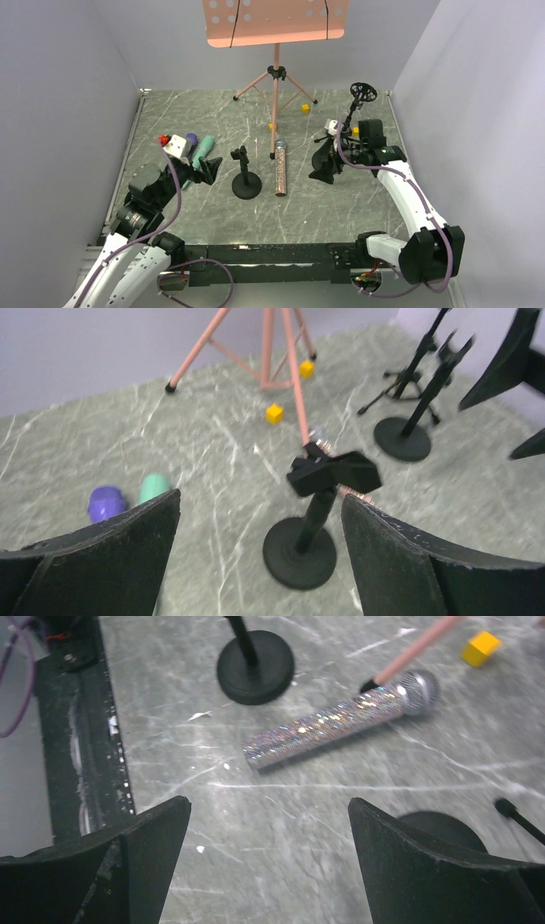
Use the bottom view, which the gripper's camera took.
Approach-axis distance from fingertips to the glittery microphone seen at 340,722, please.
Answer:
Looks like 16cm.
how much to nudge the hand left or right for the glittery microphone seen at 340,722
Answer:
8cm to the right.
